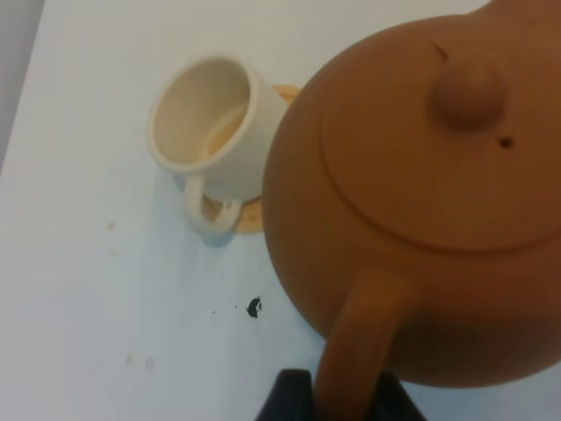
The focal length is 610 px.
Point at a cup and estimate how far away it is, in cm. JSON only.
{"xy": [216, 115], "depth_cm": 27.8}
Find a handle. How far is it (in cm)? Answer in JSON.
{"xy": [205, 221], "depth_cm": 24.3}
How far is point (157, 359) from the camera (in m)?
0.267
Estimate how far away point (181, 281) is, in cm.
27.4
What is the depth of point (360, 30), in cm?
27.1
